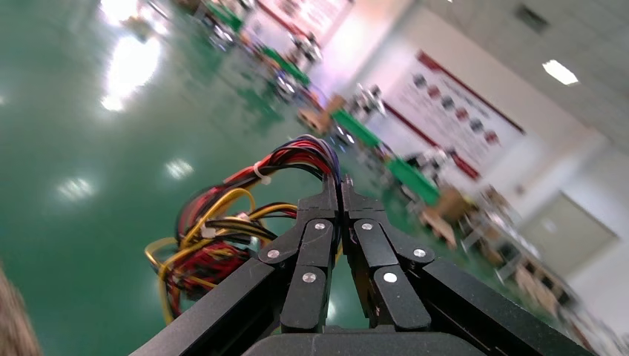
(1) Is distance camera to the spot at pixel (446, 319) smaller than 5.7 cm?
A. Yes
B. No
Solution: B. No
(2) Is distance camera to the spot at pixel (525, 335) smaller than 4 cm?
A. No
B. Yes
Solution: A. No
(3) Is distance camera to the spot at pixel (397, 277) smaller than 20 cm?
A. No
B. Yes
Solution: B. Yes
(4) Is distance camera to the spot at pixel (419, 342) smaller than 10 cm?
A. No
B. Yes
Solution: B. Yes
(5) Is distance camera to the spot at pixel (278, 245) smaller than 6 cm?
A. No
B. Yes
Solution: A. No
